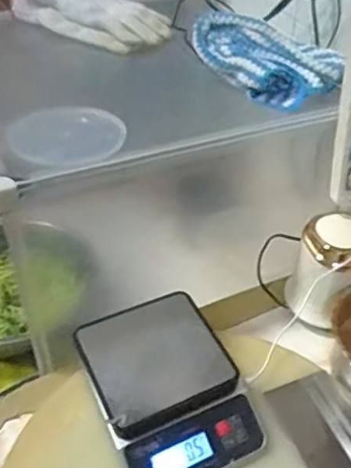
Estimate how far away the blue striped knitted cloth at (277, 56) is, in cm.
71.0
